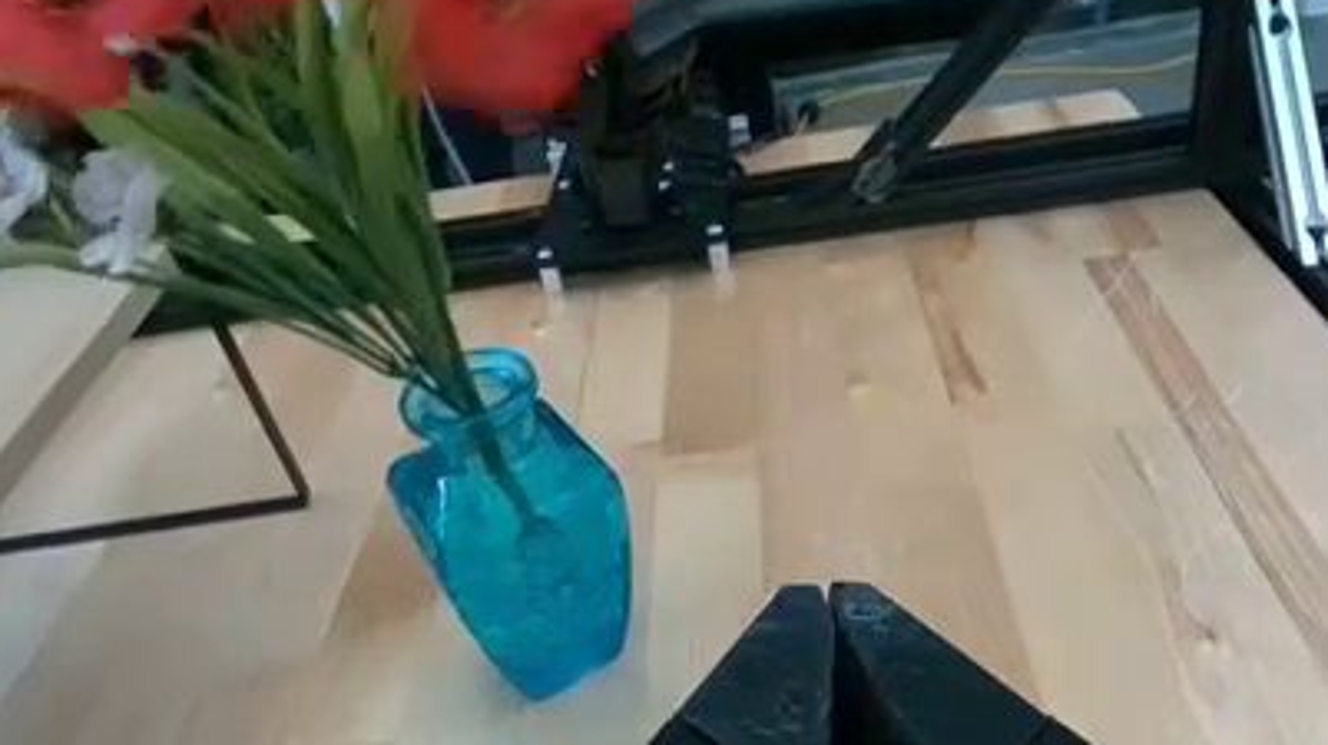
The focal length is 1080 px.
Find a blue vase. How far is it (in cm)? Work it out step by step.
Pixel: (511, 501)
Opposite edges: (434, 565), (606, 467)
Size in the image = √((606 - 434)² + (565 - 467)²) = 198 px
Real size ≈ 6.7 cm
Depth = focal length × real size / size in the image = 1080 × 6.7 / 198 = 36.5 cm
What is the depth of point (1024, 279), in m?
0.607
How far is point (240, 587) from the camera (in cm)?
49.9
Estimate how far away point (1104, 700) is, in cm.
37.0
